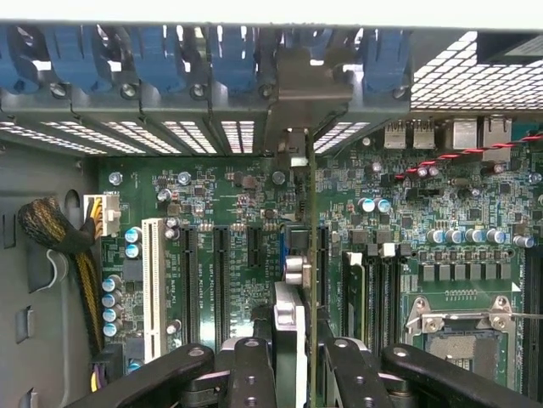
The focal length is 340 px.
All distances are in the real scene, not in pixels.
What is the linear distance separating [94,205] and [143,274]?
0.157 ft

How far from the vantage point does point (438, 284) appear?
0.715 feet

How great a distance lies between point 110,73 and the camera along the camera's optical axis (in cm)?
9.3

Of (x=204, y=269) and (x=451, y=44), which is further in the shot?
(x=204, y=269)

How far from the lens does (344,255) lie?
20.9cm

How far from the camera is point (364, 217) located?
21.4 cm

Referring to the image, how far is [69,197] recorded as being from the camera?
0.618ft

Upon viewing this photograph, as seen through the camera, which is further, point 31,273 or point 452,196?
point 452,196

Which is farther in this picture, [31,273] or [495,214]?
[495,214]

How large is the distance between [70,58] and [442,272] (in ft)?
0.718

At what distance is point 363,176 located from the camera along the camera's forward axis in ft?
0.701

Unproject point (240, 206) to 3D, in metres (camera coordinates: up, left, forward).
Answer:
(0.001, 0.019, 0.210)

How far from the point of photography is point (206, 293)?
0.687 feet

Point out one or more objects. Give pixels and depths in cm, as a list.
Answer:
- motherboard (229, 213): 21.0 cm

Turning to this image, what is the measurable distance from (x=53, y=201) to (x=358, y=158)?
0.168 m

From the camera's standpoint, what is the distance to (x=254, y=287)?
0.693 feet

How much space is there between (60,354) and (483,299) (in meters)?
0.257

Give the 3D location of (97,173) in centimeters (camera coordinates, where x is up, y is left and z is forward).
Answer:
(2.1, 10.6, 20.5)
